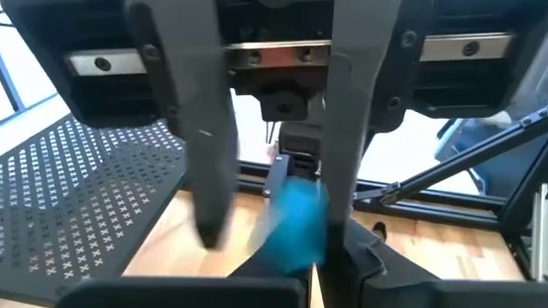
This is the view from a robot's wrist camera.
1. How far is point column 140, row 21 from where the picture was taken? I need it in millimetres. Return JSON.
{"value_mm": 105}
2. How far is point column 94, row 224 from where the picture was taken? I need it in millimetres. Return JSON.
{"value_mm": 313}
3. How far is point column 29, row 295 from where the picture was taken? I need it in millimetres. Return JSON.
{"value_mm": 249}
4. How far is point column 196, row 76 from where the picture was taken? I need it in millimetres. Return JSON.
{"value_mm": 94}
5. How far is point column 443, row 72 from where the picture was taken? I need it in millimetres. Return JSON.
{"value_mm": 136}
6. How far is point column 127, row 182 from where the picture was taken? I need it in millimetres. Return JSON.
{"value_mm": 368}
